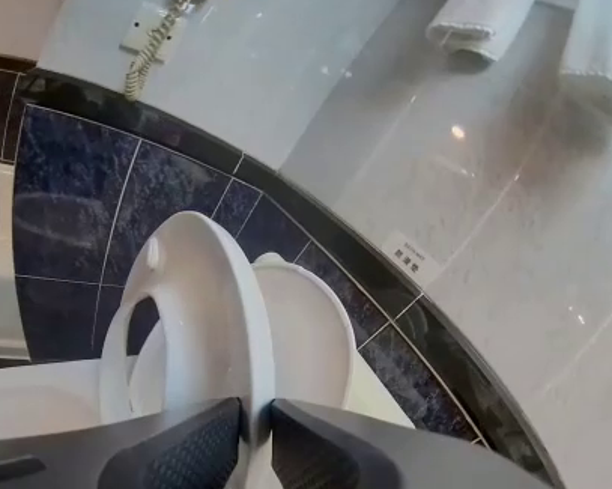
- How far back from the lens is the spot at (409, 295)?
A. 20 centimetres B. 35 centimetres
- B. 35 centimetres
- farther from camera: the spot at (266, 381) than the spot at (328, 255)?
A. Yes B. No
- B. No
- How much distance separates the camera from the spot at (436, 178)?
A. 17 centimetres B. 4 centimetres C. 8 centimetres D. 37 centimetres
- D. 37 centimetres
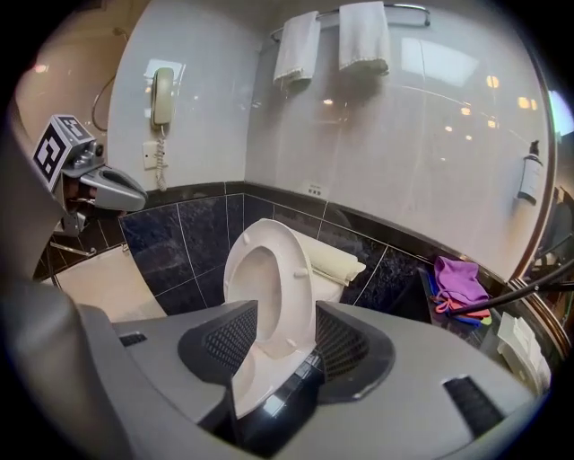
- How far back from the lens is the spot at (378, 198)?
A. 10 centimetres B. 34 centimetres C. 19 centimetres D. 6 centimetres
- B. 34 centimetres
- farther from camera: the spot at (185, 208) than the spot at (360, 124)?
A. Yes B. No
- A. Yes
- How much distance separates the camera from the spot at (369, 273)?
A. 21 centimetres B. 42 centimetres C. 83 centimetres
- B. 42 centimetres
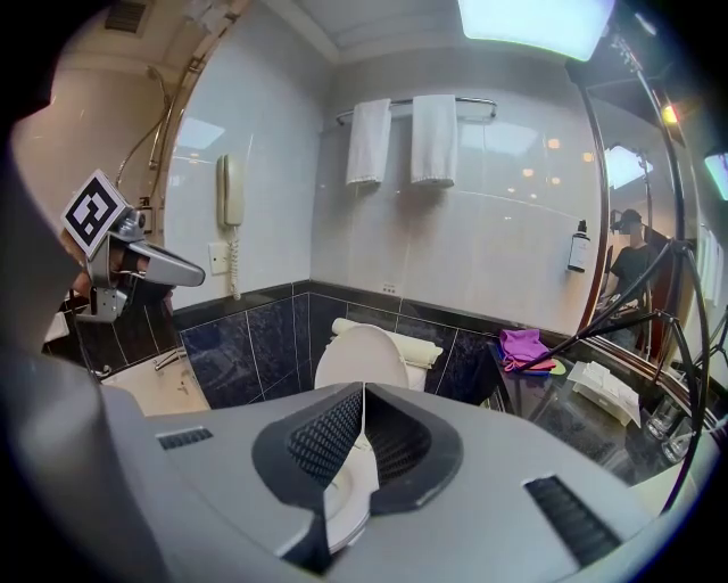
- How far back from the lens is the lid at (360, 358)?
A. 32 centimetres B. 93 centimetres C. 55 centimetres D. 19 centimetres
- C. 55 centimetres
- farther from camera: the spot at (431, 162) than the spot at (465, 309)?
A. Yes B. No
- B. No
- How much distance separates the camera from the spot at (505, 196)?
A. 42 centimetres B. 19 centimetres
- A. 42 centimetres
